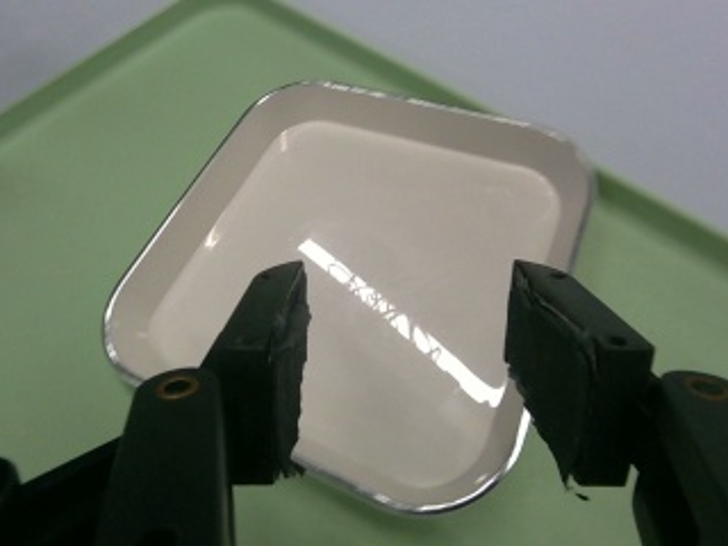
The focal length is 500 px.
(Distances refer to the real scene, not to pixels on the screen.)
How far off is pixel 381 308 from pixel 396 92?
115mm

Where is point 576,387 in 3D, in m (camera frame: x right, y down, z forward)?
(0.032, 0.017, 0.074)

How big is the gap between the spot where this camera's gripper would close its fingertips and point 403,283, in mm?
80

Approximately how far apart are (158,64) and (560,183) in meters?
0.23

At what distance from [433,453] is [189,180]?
16.6cm

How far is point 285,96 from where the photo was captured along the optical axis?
23.8 centimetres

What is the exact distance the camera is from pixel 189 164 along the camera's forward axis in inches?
9.53

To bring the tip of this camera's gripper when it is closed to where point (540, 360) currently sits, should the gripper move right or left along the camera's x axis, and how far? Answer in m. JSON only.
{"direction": "right", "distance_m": 0.021}

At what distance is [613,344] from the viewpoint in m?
0.07

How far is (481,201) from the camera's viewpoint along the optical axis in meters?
0.20

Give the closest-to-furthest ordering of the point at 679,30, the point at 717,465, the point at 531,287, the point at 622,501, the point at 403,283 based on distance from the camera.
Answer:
the point at 717,465
the point at 531,287
the point at 622,501
the point at 403,283
the point at 679,30

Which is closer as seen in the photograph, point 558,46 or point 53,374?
point 53,374

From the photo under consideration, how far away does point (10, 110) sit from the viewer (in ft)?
0.88

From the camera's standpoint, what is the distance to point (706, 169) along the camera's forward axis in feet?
0.66

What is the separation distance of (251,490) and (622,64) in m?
0.25

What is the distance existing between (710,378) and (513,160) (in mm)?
157

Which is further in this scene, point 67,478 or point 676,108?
point 676,108

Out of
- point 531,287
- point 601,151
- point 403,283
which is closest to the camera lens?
point 531,287

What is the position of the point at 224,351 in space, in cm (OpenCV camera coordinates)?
(-2.1, 1.2, 7.3)

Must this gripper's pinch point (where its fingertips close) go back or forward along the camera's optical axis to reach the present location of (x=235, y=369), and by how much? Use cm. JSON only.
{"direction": "back", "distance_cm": 4.0}

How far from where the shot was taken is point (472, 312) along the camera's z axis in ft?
0.60

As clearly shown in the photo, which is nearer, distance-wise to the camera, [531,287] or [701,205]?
[531,287]

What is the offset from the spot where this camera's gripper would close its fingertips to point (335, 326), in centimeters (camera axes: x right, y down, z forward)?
(-2.0, 1.4, 7.5)

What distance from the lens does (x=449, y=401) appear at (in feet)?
0.55

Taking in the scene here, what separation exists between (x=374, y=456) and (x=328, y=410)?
0.87 inches

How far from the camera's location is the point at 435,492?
15.5cm

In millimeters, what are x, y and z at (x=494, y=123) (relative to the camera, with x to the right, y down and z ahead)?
(56, -64, 212)
